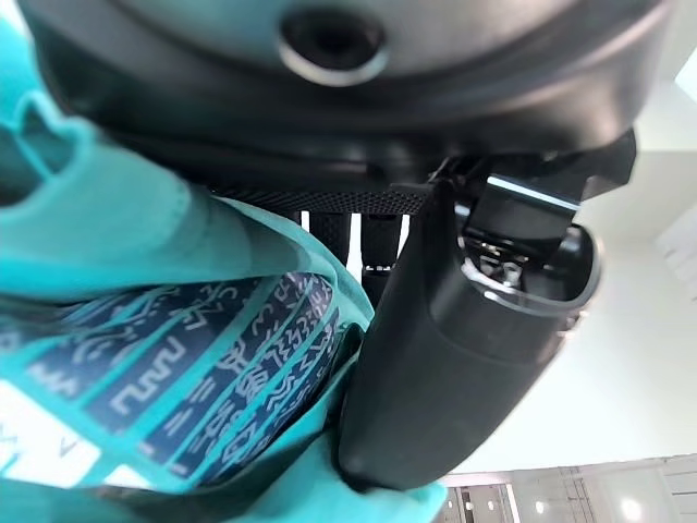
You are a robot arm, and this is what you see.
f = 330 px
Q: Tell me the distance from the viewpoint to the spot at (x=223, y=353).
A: 73 millimeters
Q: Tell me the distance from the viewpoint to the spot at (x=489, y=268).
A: 62 millimeters
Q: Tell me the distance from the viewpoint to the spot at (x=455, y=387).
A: 69 millimeters
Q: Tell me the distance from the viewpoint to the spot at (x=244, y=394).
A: 74 millimeters
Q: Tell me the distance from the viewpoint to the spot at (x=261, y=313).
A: 78 millimeters
